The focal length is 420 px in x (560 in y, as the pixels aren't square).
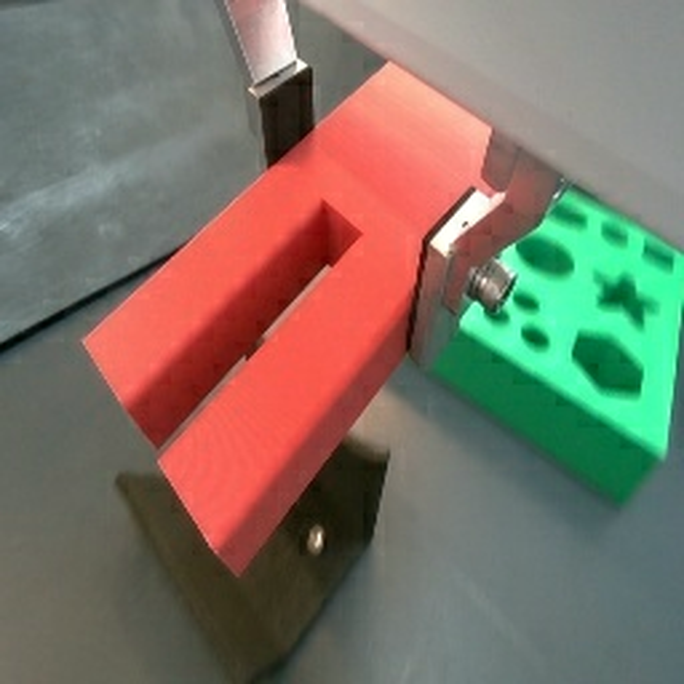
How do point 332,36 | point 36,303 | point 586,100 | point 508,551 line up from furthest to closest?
point 332,36 → point 36,303 → point 508,551 → point 586,100

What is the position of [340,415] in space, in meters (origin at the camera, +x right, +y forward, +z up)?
(0.002, 0.119, -0.016)

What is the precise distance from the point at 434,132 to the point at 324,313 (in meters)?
0.072

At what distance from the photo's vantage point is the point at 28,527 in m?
0.263

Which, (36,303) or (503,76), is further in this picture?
(36,303)

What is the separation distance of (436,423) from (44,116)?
1.303ft

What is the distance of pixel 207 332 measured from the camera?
0.125 meters

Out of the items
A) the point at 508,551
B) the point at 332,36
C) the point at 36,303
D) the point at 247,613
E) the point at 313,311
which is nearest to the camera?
the point at 313,311

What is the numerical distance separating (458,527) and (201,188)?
0.349m

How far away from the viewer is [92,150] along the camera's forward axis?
15.19 inches

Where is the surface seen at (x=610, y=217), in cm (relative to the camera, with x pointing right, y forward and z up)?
(28.4, 42.5, 9.6)

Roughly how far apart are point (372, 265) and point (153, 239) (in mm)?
340

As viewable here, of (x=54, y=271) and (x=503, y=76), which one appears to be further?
(x=54, y=271)

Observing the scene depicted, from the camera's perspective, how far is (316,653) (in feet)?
0.772

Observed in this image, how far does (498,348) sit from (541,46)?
0.265m

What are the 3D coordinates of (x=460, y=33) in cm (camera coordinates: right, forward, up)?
(2.2, 7.1, 4.0)

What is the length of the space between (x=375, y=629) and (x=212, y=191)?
355 mm

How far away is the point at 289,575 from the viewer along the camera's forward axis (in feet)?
0.822

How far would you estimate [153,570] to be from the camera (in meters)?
0.254

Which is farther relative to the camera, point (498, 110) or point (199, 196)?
point (199, 196)

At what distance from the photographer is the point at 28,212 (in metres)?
0.354

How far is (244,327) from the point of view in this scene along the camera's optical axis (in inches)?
5.40

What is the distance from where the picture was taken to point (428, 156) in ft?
0.485
